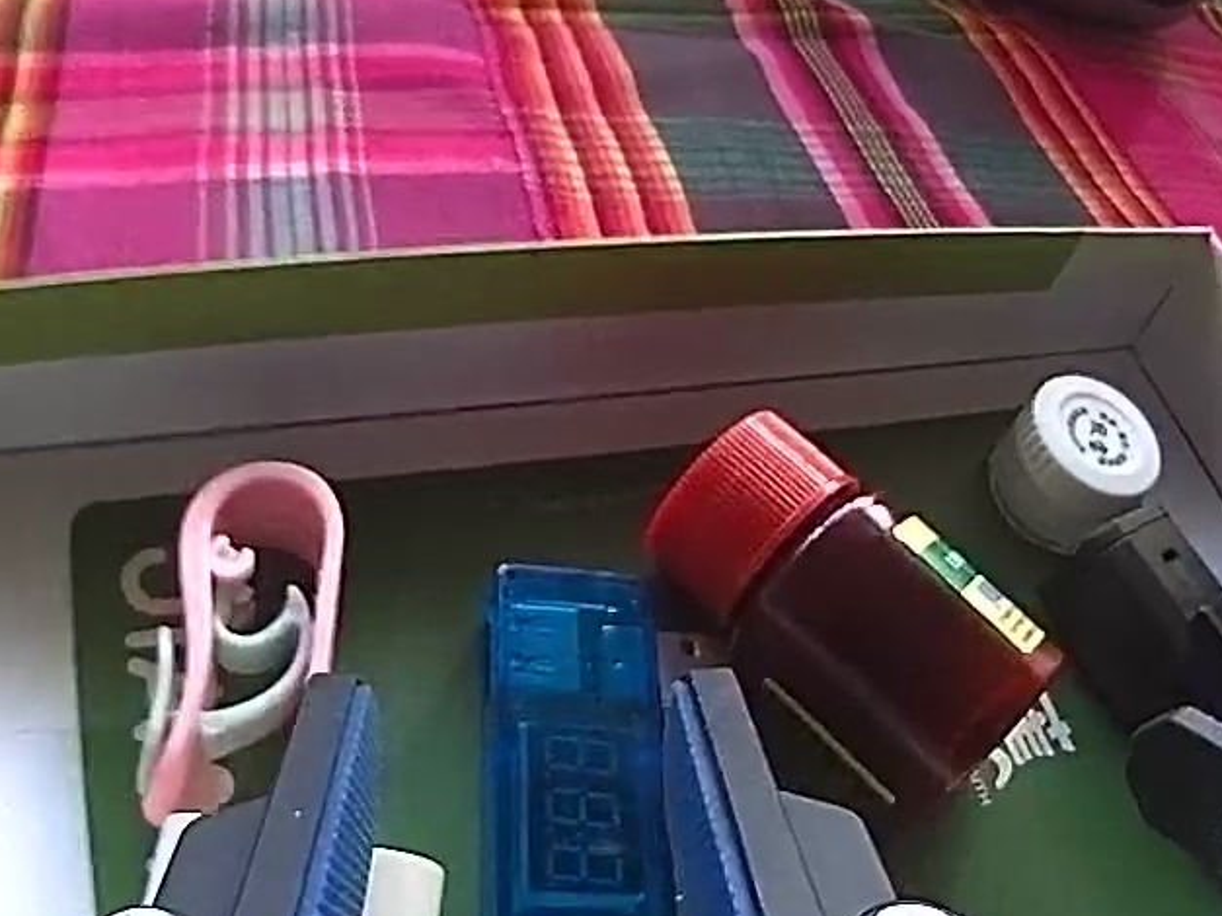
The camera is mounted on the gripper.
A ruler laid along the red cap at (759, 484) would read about 1 in.
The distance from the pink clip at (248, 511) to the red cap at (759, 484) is 3 in.
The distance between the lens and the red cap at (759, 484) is 6 in.
